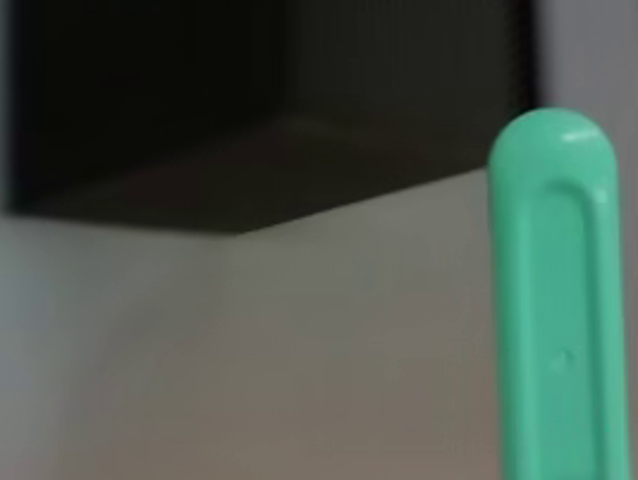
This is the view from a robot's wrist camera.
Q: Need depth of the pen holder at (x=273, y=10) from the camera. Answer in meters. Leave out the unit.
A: 0.266
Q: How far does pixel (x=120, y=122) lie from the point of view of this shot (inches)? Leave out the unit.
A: 12.1
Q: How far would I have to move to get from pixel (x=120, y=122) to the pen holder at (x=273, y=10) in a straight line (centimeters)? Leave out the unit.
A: 5.6
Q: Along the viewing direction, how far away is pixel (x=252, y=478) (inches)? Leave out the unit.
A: 14.6
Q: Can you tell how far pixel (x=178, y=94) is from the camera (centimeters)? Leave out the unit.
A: 29.0
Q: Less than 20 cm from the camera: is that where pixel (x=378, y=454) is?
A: no
